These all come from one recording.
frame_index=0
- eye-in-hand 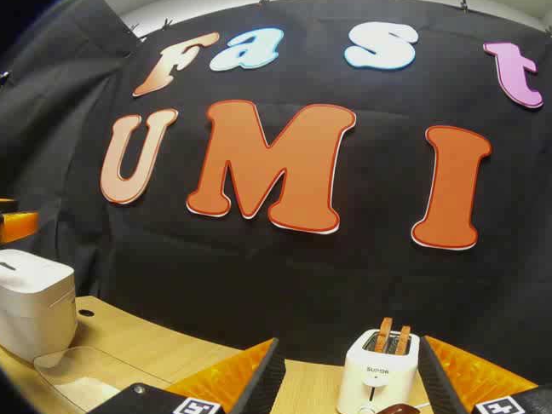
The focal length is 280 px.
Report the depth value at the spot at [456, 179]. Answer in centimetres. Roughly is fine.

49

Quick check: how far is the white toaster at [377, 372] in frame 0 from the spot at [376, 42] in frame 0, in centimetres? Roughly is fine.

89

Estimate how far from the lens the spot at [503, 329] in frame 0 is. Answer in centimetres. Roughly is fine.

40

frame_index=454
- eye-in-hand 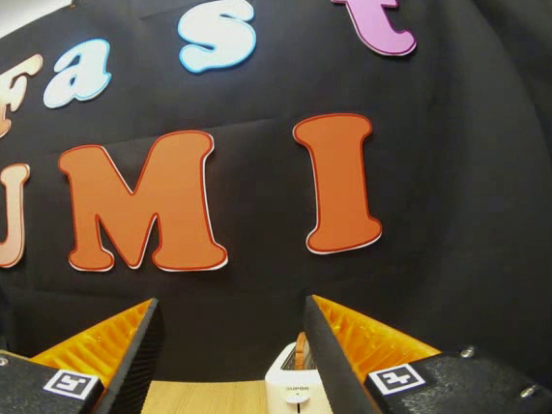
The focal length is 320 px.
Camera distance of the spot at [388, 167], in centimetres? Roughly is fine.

63

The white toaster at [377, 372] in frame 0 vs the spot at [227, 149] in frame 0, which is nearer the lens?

white toaster at [377, 372] in frame 0

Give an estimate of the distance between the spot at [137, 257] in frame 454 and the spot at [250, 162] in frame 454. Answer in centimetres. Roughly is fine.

32

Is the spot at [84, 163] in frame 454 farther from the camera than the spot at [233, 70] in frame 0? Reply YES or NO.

NO

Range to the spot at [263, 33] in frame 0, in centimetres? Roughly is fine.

72

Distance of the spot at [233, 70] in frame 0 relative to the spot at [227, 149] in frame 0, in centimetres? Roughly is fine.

29

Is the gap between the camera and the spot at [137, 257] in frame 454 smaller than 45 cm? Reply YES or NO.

NO

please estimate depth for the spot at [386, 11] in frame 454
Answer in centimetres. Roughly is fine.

68

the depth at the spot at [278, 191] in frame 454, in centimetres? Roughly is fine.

61

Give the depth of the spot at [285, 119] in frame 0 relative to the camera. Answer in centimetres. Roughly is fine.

60

